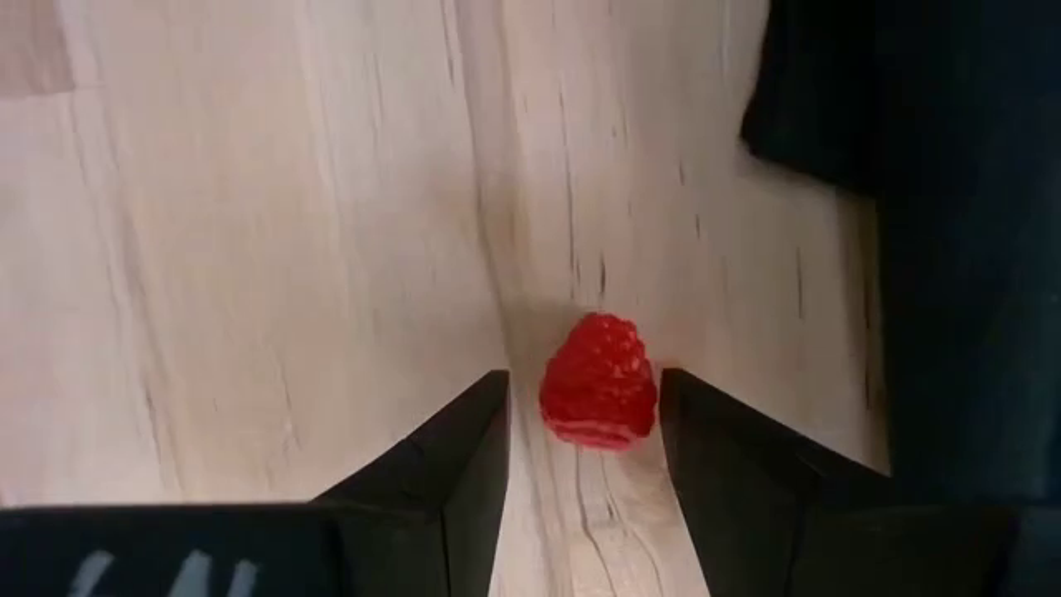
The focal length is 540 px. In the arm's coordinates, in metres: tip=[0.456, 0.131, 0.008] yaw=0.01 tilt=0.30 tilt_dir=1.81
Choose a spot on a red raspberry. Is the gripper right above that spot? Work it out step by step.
Red raspberry: pixel (599, 387)
Going straight down, the gripper lands at: (593, 389)
Gap right in the picture: about 0.001 m
Gap up in the picture: about 0.002 m
Picture right, in the arm's axes = (cos(yaw), sin(yaw)) = (cos(0.01), sin(0.01)) = (1.000, 0.010)
Picture up, in the arm's axes = (-sin(yaw), cos(yaw)) = (-0.010, 1.000)
Move = gap right * picture right + gap up * picture up = 0.001 * (1.000, 0.010) + 0.002 * (-0.010, 1.000) = (0.001, 0.002) m
Goal = tip + move = (0.456, 0.131) + (0.001, 0.002) = (0.457, 0.133) m
Distance to move = sqrt(0.001^2 + 0.002^2) = 0.002 m
Lined up (within 0.02 m)? 0.002 < 0.02, so yes
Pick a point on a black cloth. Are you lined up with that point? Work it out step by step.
Black cloth: pixel (904, 106)
Going straight down, the gripper lands at: (593, 389)
Gap right in the picture: about 0.052 m
Gap up in the picture: about 0.052 m
Picture right, in the arm's axes = (cos(yaw), sin(yaw)) = (cos(0.01), sin(0.01)) = (1.000, 0.010)
Picture up, in the arm's axes = (-sin(yaw), cos(yaw)) = (-0.010, 1.000)
Move = gap right * picture right + gap up * picture up = 0.052 * (1.000, 0.010) + 0.052 * (-0.010, 1.000) = (0.051, 0.053) m
Goal = tip + move = (0.456, 0.131) + (0.051, 0.053) = (0.507, 0.184) m
Distance to move = sqrt(0.051^2 + 0.053^2) = 0.074 m
Lined up (within 0.02 m)? 0.074 >= 0.02, so no
